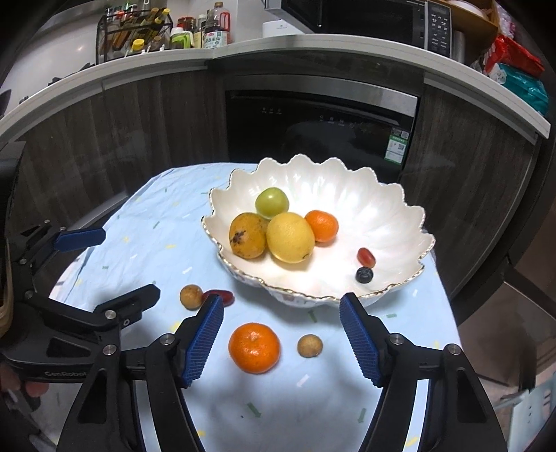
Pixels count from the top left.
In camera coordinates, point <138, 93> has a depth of 38.4 cm.
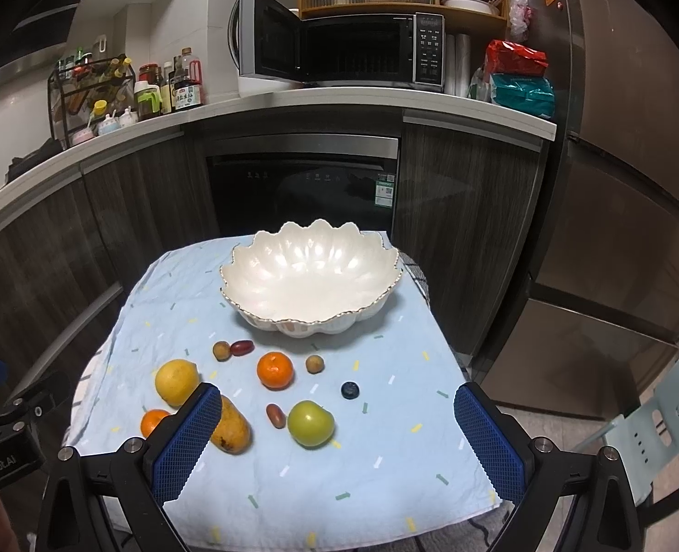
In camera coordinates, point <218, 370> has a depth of 34.3 cm.
